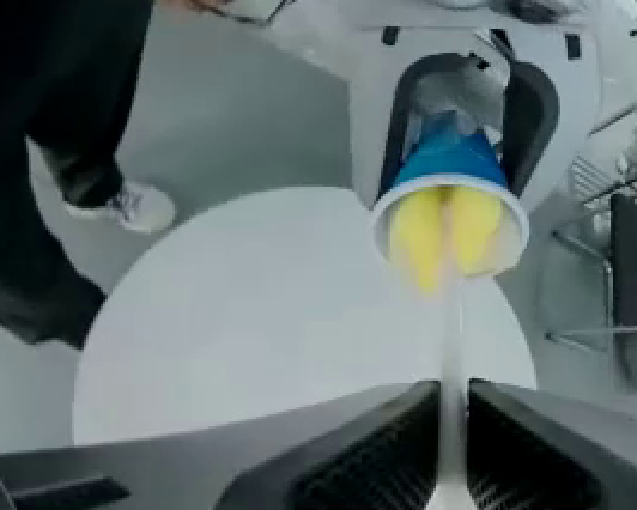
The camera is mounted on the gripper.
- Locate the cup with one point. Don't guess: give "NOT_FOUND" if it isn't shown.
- <453, 171>
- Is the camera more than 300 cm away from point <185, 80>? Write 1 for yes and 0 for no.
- 0
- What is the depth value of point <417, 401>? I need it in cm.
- about 10.1 cm
